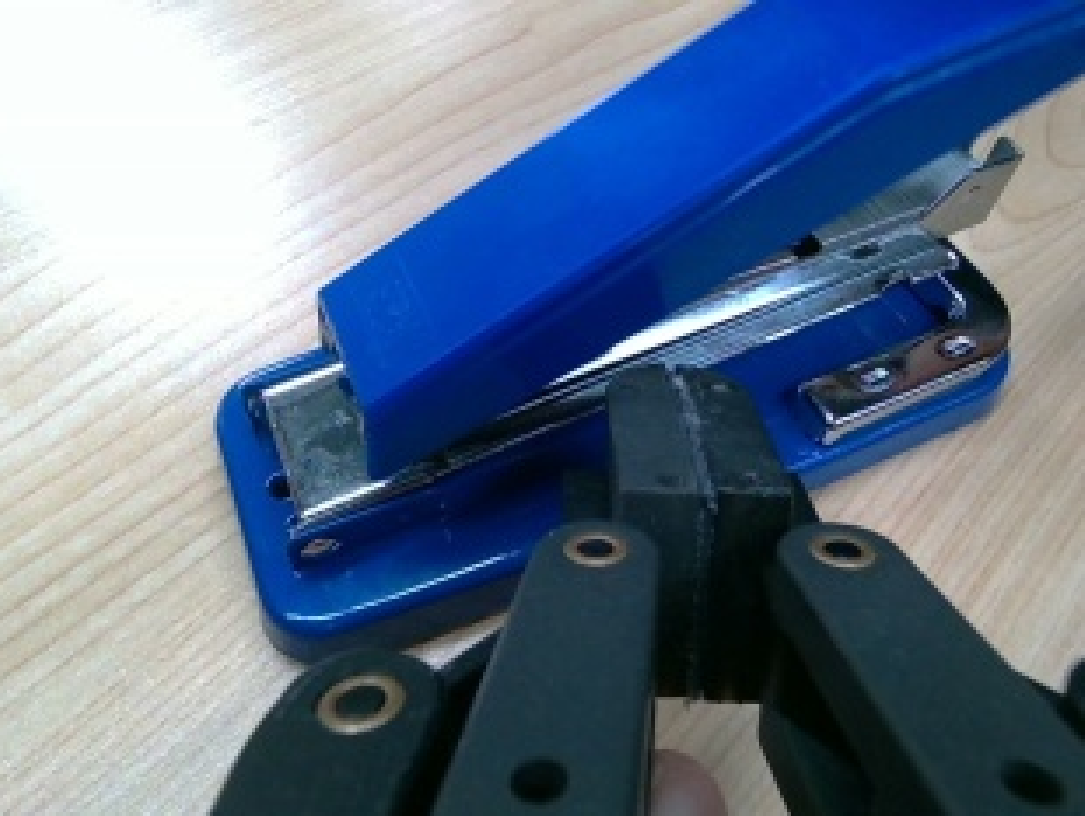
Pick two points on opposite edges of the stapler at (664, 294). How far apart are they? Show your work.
True span ≈ 13.0 cm
Edges: (229, 479), (1013, 147)
Span in the image = √((1013 - 229)² + (479 - 147)²) = 851 px
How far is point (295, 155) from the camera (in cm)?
17.0
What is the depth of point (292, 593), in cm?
10.0
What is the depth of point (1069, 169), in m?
0.184
